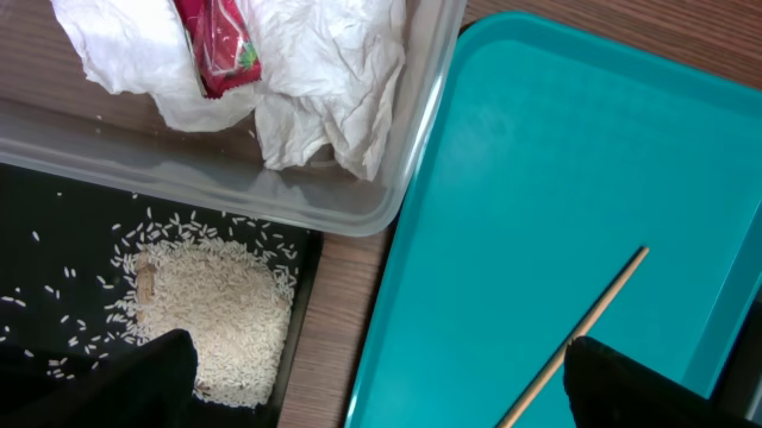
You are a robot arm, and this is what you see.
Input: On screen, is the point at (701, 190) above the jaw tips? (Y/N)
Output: Y
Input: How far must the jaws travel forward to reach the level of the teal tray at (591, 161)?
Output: 0.207 m
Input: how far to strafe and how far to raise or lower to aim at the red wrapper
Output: 0.087 m to the left, then 0.052 m up
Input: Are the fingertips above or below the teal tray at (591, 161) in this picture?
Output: below
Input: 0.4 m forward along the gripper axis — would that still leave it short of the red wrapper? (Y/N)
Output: N
